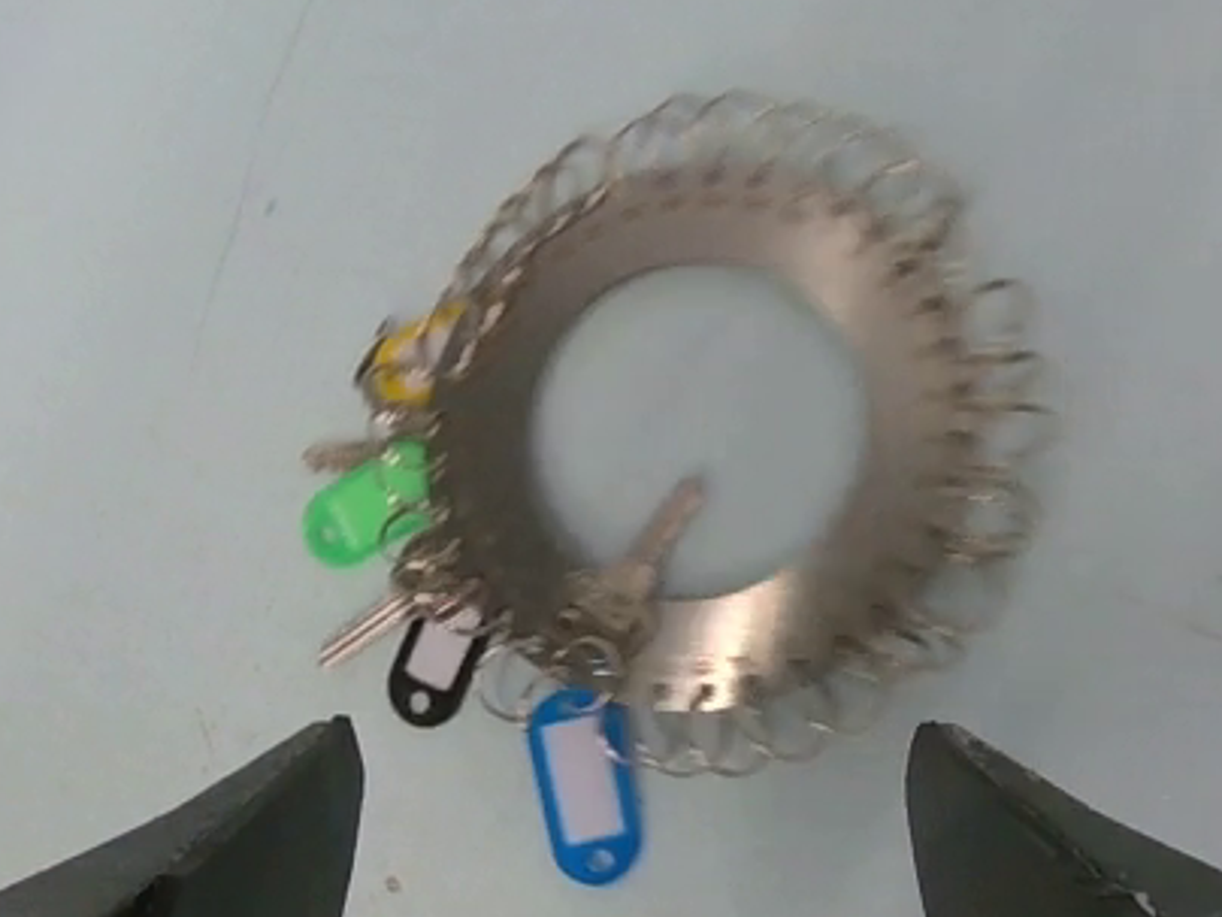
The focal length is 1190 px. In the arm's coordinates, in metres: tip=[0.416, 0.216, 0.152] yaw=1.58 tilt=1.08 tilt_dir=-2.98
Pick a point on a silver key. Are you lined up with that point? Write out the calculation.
Silver key: pixel (612, 597)
Where the gripper would land, going straight down: (815, 779)
Offset right in the image ~ -0.050 m
Offset up in the image ~ 0.047 m
Image right, in the arm's axes = (cos(yaw), sin(yaw)) = (cos(1.58), sin(1.58)) = (-0.009, 1.000)
Image up, in the arm's axes = (-sin(yaw), cos(yaw)) = (-1.000, -0.009)
Move = offset right * image right + offset up * image up = -0.050 * (-0.009, 1.000) + 0.047 * (-1.000, -0.009) = (-0.047, -0.050) m
Target = tip + move = (0.416, 0.216) + (-0.047, -0.050) = (0.369, 0.166) m
Length of the move = sqrt((-0.047)**2 + (-0.050)**2) = 0.069 m
Lined up (within 0.02 m)? 0.069 >= 0.02, so no
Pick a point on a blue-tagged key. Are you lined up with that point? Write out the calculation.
Blue-tagged key: pixel (591, 809)
Where the gripper would land, going straight down: (815, 779)
Offset right in the image ~ -0.056 m
Offset up in the image ~ -0.006 m
Image right, in the arm's axes = (cos(yaw), sin(yaw)) = (cos(1.58), sin(1.58)) = (-0.009, 1.000)
Image up, in the arm's axes = (-sin(yaw), cos(yaw)) = (-1.000, -0.009)
Move = offset right * image right + offset up * image up = -0.056 * (-0.009, 1.000) + (-0.006) * (-1.000, -0.009) = (0.007, -0.056) m
Target = tip + move = (0.416, 0.216) + (0.007, -0.056) = (0.423, 0.160) m
Length of the move = sqrt(0.007**2 + (-0.056)**2) = 0.056 m
Lined up (within 0.02 m)? 0.056 >= 0.02, so no
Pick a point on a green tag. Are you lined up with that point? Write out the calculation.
Green tag: pixel (358, 516)
Where the gripper would land, going straight down: (815, 779)
Offset right in the image ~ -0.123 m
Offset up in the image ~ 0.075 m
Image right, in the arm's axes = (cos(yaw), sin(yaw)) = (cos(1.58), sin(1.58)) = (-0.009, 1.000)
Image up, in the arm's axes = (-sin(yaw), cos(yaw)) = (-1.000, -0.009)
Move = offset right * image right + offset up * image up = -0.123 * (-0.009, 1.000) + 0.075 * (-1.000, -0.009) = (-0.074, -0.124) m
Target = tip + move = (0.416, 0.216) + (-0.074, -0.124) = (0.342, 0.092) m
Length of the move = sqrt((-0.074)**2 + (-0.124)**2) = 0.144 m
Lined up (within 0.02 m)? 0.144 >= 0.02, so no
